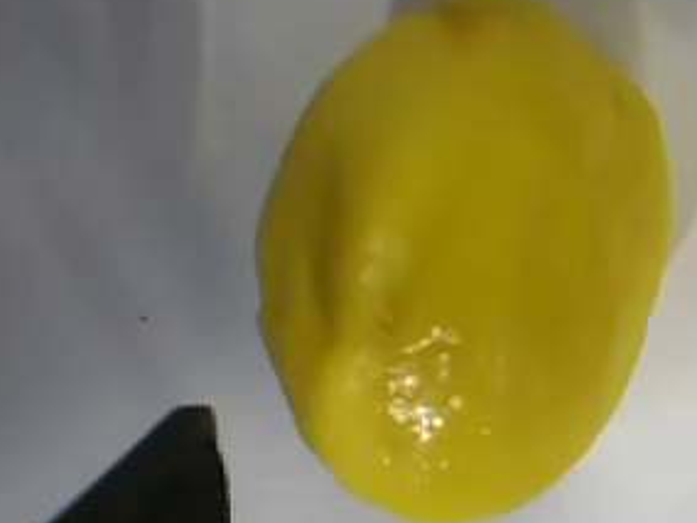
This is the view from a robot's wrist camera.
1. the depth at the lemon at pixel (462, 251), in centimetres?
approximately 14 cm
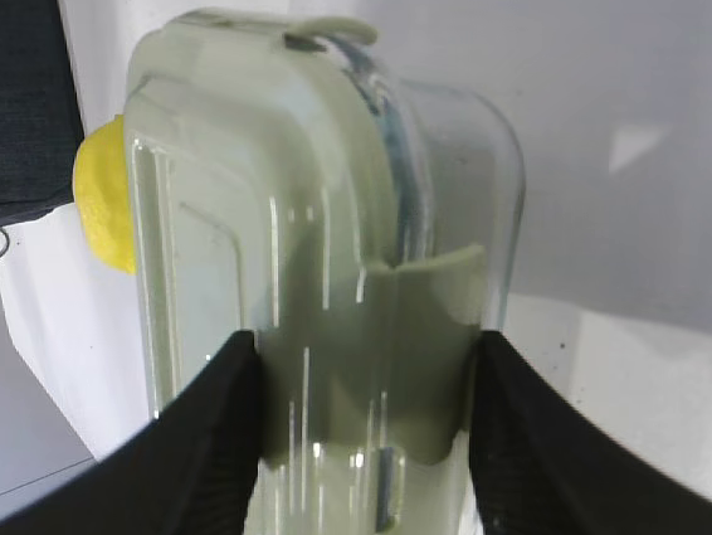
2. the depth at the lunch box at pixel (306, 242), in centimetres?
approximately 10 cm
